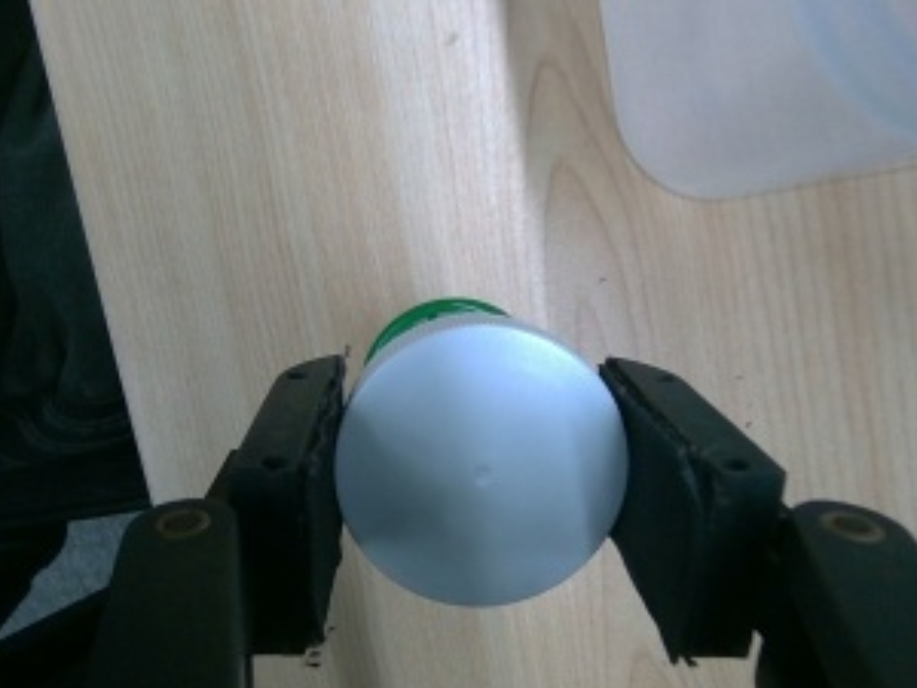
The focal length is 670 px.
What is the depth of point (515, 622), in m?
0.20
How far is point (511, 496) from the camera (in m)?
0.09
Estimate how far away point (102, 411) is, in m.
0.29
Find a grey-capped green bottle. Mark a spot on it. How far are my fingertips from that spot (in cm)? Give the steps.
Where the fingertips would meet: pixel (467, 405), depth ≈ 11.2 cm
Grey-capped green bottle: pixel (472, 478), depth ≈ 8.7 cm
Ahead = object depth − fingertip depth = 8.7 − 11.2 = -2.5 cm
Right of the fingertips ≈ -0.1 cm
Down from the fingertips ≈ 0.8 cm
Total distance = √(ahead² + right² + down²) = √((-2.5)² + (-0.1)² + 0.8²) = 2.6 cm
